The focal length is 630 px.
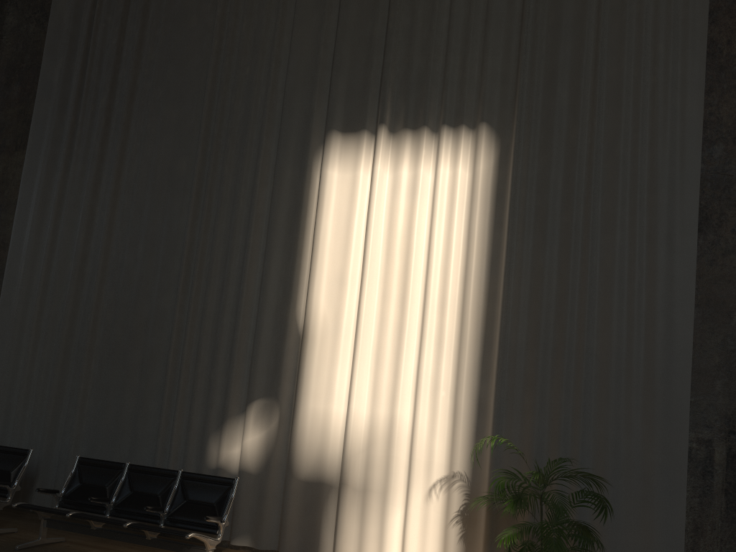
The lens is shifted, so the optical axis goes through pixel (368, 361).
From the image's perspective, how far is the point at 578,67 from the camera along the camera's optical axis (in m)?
5.93

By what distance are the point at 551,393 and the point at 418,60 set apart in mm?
3653

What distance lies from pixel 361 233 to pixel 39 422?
172 inches

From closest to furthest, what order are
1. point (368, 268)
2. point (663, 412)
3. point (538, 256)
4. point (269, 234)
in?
1. point (663, 412)
2. point (538, 256)
3. point (368, 268)
4. point (269, 234)

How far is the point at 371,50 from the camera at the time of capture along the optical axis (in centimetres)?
663

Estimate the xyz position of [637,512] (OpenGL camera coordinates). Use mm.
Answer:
(2267, -1275, -5320)

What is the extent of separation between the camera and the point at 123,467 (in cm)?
607

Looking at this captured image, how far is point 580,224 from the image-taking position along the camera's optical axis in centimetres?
575

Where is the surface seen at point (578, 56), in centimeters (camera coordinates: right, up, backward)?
(198, 287, -594)

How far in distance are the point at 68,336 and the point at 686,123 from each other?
682cm

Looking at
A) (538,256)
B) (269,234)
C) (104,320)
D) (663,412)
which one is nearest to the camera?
(663,412)

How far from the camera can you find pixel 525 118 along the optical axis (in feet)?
19.9

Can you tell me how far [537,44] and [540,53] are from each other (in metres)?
0.10

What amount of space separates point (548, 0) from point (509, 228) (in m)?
2.33

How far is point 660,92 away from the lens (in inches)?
223

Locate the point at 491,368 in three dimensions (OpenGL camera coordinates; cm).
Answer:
(115, -6, -583)

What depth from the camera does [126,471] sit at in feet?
19.8

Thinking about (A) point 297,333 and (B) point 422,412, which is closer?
(B) point 422,412

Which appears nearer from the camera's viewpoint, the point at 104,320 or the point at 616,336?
the point at 616,336

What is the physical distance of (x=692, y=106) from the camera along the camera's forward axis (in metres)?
5.60

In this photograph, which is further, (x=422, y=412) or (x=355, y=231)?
(x=355, y=231)

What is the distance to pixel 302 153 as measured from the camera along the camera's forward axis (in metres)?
6.75

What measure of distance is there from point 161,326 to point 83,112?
3028 millimetres
